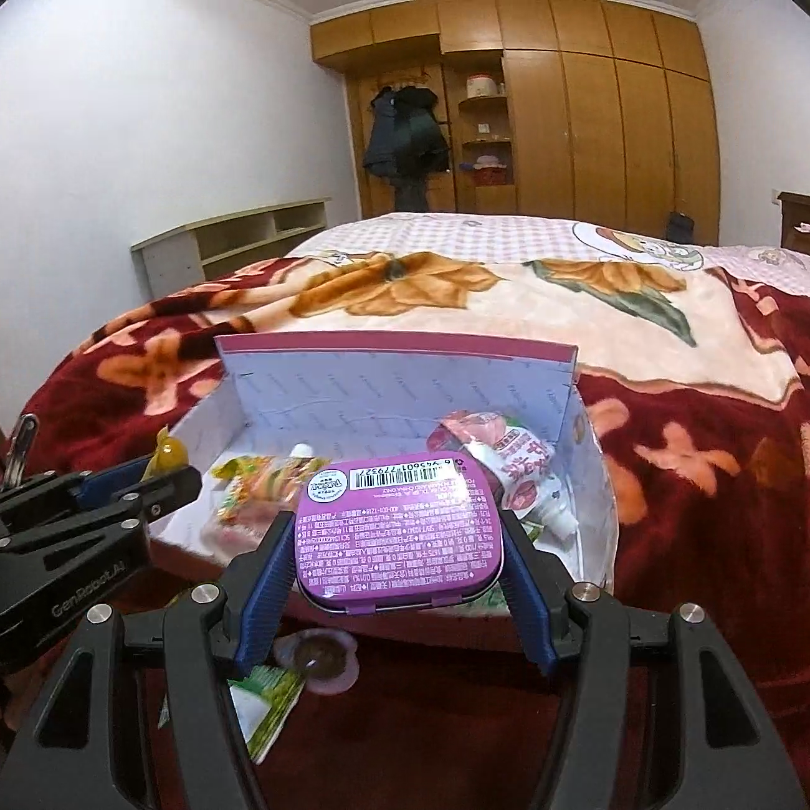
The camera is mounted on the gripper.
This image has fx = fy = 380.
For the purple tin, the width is 0.06 m.
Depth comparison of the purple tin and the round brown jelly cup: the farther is the round brown jelly cup.
